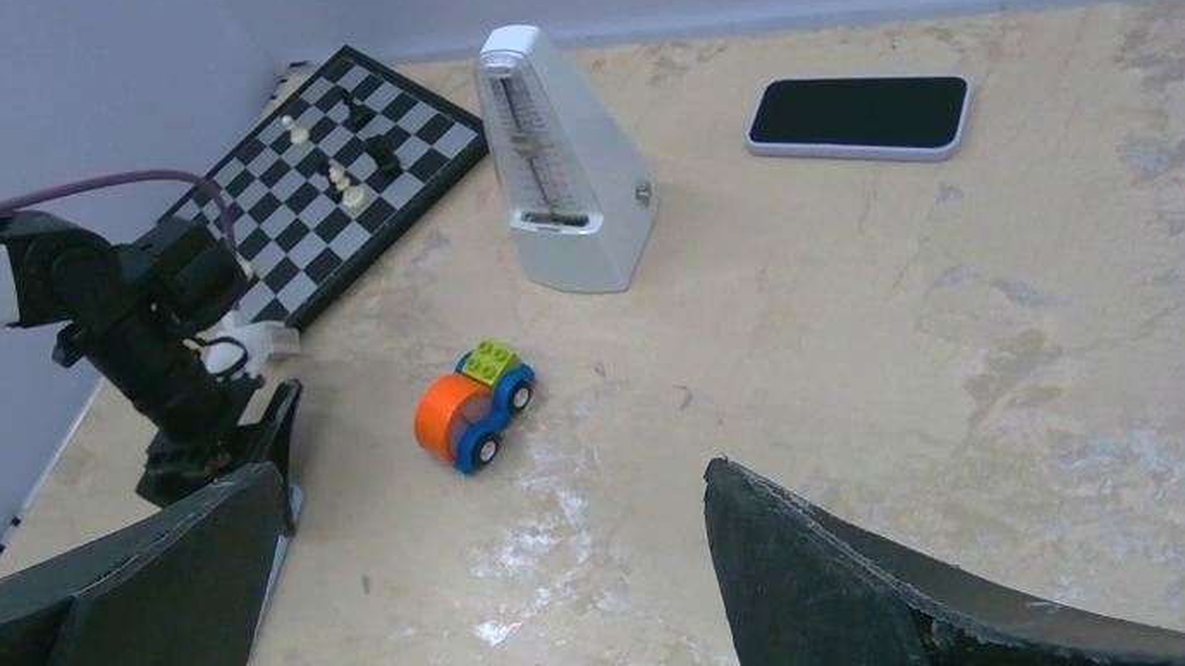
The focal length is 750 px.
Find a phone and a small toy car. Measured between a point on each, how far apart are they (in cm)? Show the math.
Phone: pixel (831, 117), depth ~ 57.7 cm
Small toy car: pixel (477, 398), depth ~ 54.4 cm
Difference across the image ~ 35.1 cm
Depth difference = 57.7 - 54.4 = 3.3 cm
Distance = sqrt(difference across the image**2 + depth difference**2) = sqrt(35.1**2 + 3.3**2) = 35.3 cm
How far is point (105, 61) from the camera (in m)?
0.82
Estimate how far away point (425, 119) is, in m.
0.77
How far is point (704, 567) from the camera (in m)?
0.47
